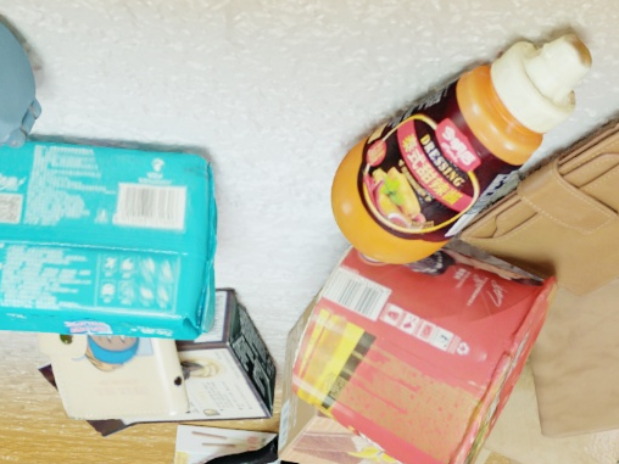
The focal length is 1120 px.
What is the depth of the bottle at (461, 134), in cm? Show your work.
Edge pixels: (353, 249), (571, 32)
True size ≈ 14.7 cm
Size in the image = √((571 − 353)² + (249 − 32)²) = 308 px
Depth = focal length × true size / size in the image = 1120 × 14.7 / 308 = 53.5 cm
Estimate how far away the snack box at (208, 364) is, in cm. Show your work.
Edge pixels: (234, 290), (95, 430)
True size ≈ 13.3 cm
Size in the image = √((234 − 95)² + (430 − 290)²) = 197 px
Depth = focal length × true size / size in the image = 1120 × 13.3 / 197 = 75.6 cm
